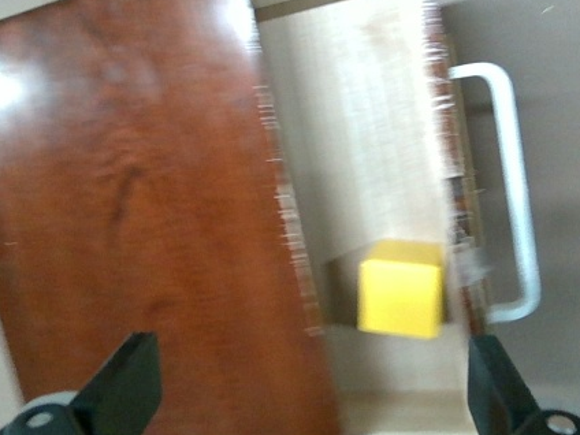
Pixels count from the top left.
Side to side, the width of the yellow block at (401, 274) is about 5.2 centimeters.
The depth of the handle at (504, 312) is 35.7 centimeters.
